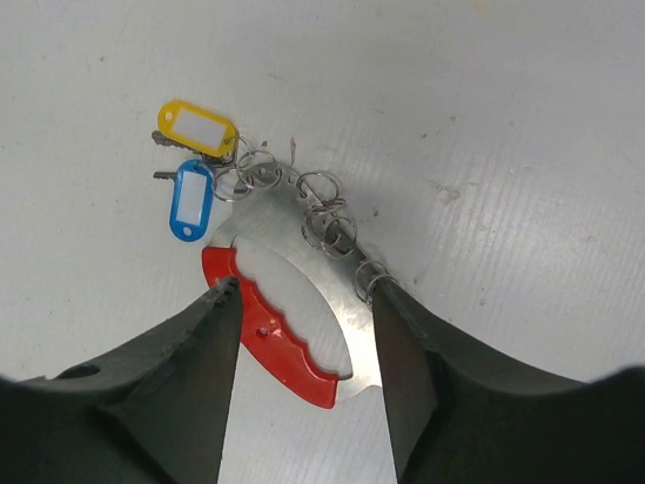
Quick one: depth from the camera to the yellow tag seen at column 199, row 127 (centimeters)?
25.5 centimetres

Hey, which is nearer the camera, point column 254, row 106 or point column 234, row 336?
point column 234, row 336

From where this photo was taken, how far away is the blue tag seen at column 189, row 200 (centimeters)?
26.3 centimetres

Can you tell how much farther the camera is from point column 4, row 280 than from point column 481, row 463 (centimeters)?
23.4 centimetres

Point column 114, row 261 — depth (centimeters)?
28.0 centimetres

